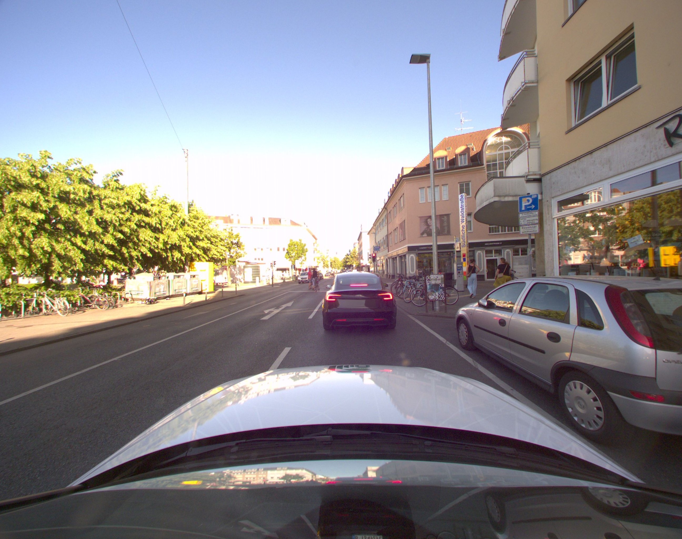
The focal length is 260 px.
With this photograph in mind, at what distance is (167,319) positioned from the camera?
9.42 m

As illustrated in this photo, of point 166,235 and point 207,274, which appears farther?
point 207,274

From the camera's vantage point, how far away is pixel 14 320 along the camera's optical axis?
30.9 feet

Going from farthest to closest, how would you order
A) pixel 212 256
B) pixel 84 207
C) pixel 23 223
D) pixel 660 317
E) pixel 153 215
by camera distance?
pixel 212 256, pixel 153 215, pixel 84 207, pixel 23 223, pixel 660 317

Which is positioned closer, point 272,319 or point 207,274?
point 272,319

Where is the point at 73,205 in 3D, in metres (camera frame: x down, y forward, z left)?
(-3.01, 12.46, 13.28)

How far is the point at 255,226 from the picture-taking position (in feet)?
262

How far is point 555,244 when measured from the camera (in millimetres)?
8189

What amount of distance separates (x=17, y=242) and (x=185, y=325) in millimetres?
7682

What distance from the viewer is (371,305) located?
585cm

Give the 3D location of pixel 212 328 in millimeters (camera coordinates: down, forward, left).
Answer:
(1665, 7116, 3726)

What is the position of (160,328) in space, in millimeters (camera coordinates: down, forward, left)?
(1793, 7647, 5547)

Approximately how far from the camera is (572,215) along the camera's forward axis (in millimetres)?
8268

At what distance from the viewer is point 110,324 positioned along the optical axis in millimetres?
8587

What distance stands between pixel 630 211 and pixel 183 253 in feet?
80.1

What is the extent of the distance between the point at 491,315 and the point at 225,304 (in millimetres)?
13001

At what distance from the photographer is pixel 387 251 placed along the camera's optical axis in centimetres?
4060

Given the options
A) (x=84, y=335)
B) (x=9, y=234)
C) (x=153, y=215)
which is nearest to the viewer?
(x=84, y=335)

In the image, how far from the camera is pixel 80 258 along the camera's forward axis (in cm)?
1114

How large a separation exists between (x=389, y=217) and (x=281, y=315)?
1282 inches

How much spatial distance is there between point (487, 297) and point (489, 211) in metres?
8.03

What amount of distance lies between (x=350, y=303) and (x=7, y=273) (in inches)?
530

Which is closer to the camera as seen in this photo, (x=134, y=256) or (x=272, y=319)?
(x=272, y=319)
